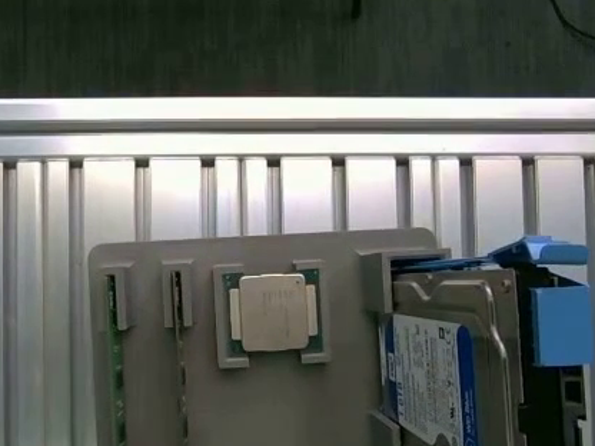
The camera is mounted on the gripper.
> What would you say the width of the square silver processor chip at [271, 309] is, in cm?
4.3
